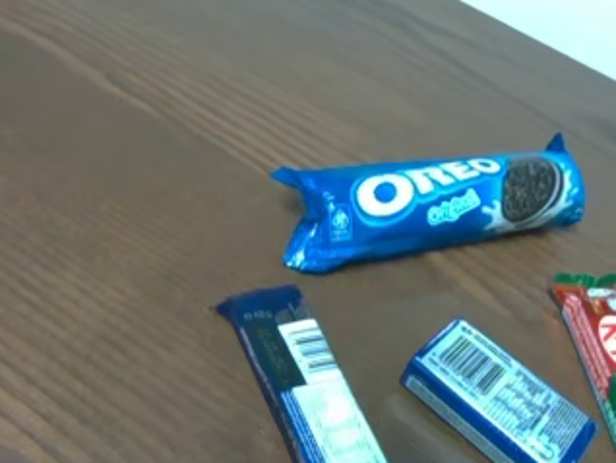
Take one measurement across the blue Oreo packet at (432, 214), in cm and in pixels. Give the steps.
Actual size ≈ 4.4 cm
Edges: (426, 160), (436, 246)
Size in pixels = √((436 - 426)² + (246 - 160)²) = 87 px
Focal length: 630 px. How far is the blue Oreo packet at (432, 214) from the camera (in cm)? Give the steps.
Distance from the camera = focal length · actual size / size in pixels = 630 · 4.4 / 87 = 31.9 cm
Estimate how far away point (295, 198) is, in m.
0.335
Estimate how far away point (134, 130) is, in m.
0.332
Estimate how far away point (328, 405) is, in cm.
23.7
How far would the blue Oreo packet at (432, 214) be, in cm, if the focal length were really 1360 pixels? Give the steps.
Distance from the camera = focal length · actual size / size in pixels = 1360 · 4.4 / 87 = 68.8 cm
